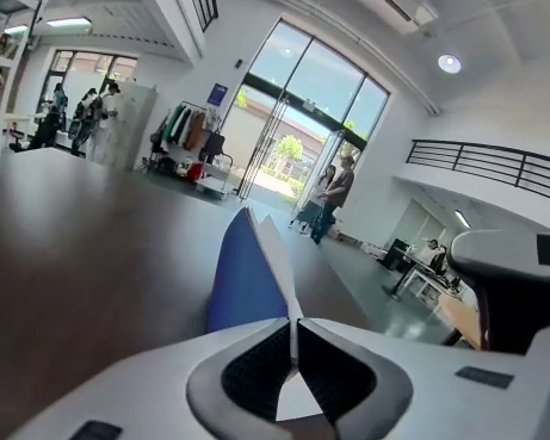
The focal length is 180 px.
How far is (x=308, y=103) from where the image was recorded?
11.725 ft

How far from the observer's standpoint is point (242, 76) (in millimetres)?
3027

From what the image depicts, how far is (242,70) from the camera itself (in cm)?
298.0

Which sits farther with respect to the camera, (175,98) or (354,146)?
(354,146)

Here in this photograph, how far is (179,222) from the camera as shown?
1.447 ft

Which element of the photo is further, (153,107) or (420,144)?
(420,144)

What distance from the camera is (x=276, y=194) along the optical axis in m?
4.38

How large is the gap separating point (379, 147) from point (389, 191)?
124.7cm

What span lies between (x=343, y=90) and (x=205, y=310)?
4968mm

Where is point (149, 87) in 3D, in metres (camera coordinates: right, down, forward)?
(-2.442, -2.558, 2.690)

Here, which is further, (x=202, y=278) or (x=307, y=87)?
(x=307, y=87)

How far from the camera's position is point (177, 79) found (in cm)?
276.8

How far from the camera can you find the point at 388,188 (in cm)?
430.2

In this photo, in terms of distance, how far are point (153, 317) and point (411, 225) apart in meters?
6.56

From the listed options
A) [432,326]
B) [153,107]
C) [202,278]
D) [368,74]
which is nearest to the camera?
[202,278]

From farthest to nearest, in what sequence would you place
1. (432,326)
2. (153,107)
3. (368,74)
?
(368,74)
(153,107)
(432,326)

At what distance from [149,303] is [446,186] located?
455.5 cm

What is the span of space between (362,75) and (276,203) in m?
3.94

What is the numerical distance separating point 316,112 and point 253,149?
5.453 feet

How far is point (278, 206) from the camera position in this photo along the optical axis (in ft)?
14.71

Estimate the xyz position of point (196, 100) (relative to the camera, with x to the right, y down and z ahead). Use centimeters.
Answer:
(-152.7, -228.1, 299.9)

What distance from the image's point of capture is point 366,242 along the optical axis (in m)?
4.72

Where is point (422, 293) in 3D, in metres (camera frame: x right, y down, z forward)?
(3.637, 1.809, 3.365)
